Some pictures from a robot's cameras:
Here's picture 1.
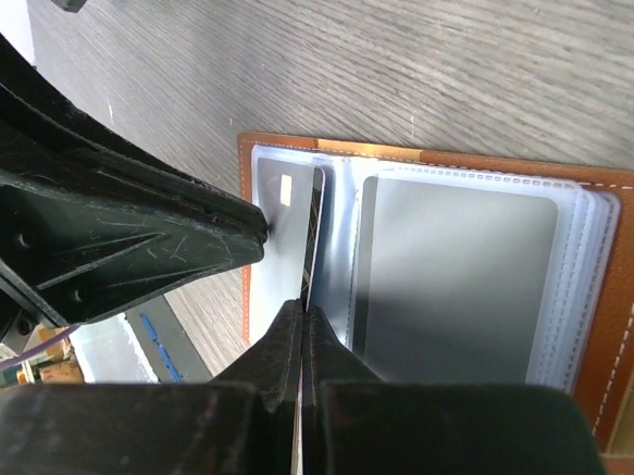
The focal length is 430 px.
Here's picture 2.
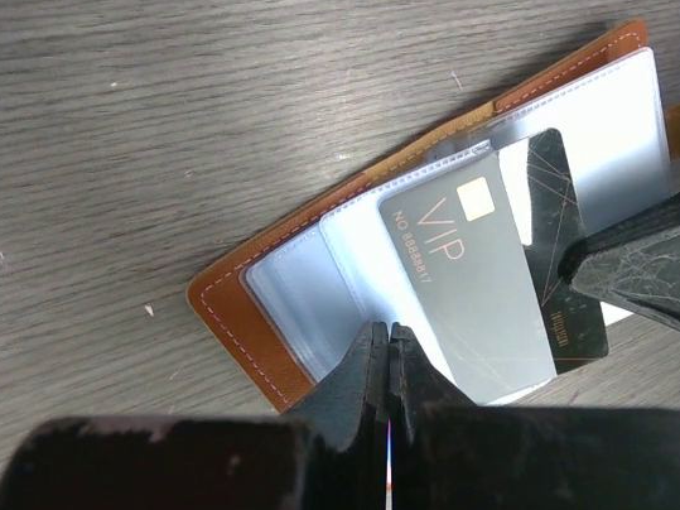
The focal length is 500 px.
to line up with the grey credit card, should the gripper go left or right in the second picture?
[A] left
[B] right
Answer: [B]
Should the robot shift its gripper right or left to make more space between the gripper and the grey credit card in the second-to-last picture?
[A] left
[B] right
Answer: [A]
